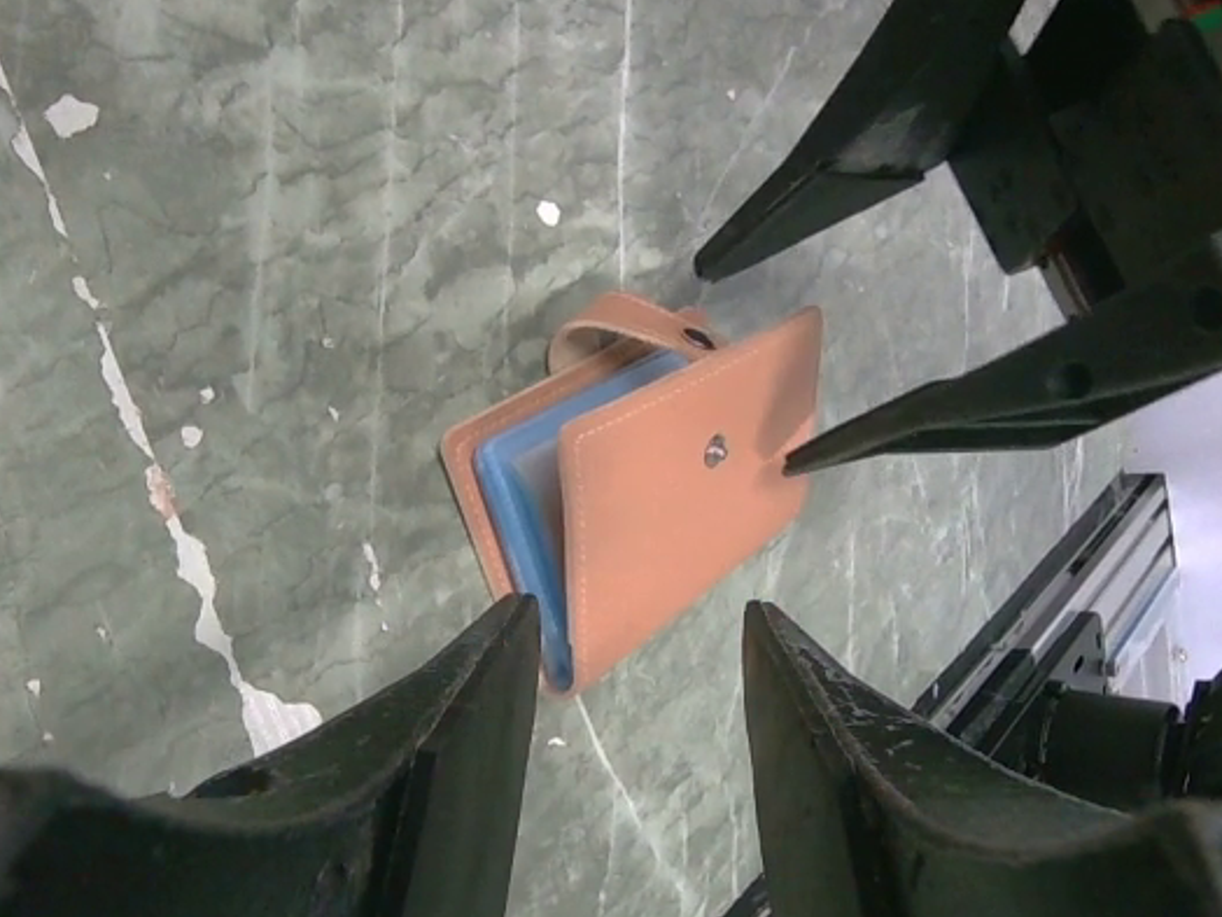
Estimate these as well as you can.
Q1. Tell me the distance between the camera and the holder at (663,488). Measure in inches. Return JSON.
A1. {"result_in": 8.8}

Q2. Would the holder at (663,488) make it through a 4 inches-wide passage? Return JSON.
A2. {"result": true}

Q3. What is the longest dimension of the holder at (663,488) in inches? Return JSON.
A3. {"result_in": 4.5}

